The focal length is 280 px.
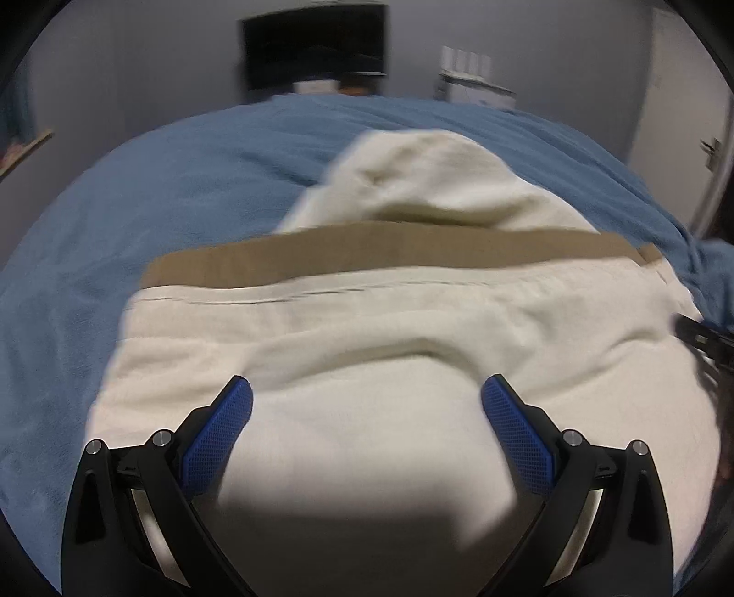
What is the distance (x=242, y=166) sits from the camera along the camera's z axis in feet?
1.108

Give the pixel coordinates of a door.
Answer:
(688, 115)

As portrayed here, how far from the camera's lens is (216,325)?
113 millimetres

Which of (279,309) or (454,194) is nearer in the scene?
(279,309)

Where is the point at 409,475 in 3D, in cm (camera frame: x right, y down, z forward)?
(1.4, 5.8, 8.1)

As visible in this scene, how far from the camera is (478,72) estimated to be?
1008mm

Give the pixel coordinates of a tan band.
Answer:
(367, 257)

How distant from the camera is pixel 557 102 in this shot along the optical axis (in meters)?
1.036

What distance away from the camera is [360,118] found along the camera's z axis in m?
0.436

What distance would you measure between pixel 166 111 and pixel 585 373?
1.979 m

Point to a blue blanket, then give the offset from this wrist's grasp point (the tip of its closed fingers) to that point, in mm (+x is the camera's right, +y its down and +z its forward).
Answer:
(159, 194), offset (-296, -187, 169)

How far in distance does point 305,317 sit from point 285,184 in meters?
0.247

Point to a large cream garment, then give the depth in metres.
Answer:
[390, 349], 0.107 metres

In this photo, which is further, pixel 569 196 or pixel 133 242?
pixel 569 196

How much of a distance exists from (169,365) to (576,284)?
20.0 cm

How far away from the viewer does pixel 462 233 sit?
13.1cm

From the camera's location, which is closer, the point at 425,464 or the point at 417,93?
the point at 425,464

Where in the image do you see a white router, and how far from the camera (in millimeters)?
(473, 78), 1002 millimeters

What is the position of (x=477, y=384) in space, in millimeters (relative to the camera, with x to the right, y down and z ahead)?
(44, 33, 105)

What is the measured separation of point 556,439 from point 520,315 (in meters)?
0.062

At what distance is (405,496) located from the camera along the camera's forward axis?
7.7 centimetres

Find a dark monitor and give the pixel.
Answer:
(317,46)

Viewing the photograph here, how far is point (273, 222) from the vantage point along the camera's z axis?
10.13 inches
